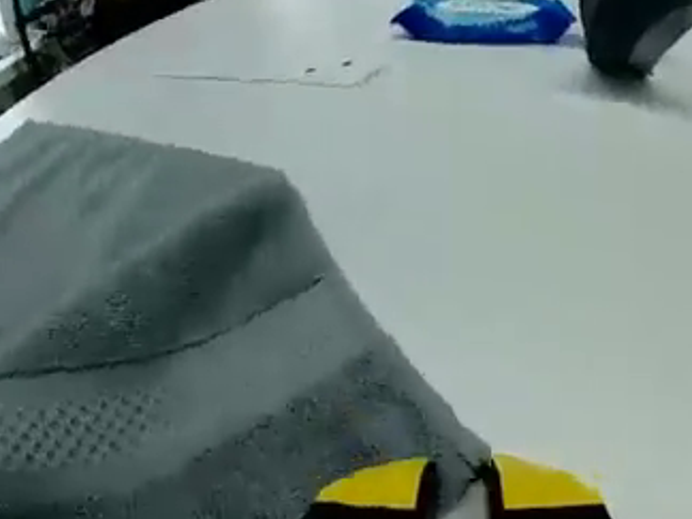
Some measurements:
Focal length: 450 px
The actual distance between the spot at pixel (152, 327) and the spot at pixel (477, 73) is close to 31 centimetres.
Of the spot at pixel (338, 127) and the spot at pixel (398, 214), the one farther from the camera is the spot at pixel (338, 127).
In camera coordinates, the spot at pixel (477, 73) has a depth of 34 centimetres.
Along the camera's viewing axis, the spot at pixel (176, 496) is 13 centimetres out.
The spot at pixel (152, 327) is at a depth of 18 centimetres.
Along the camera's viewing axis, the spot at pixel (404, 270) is 19 centimetres out.
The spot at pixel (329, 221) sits 22 centimetres from the camera.
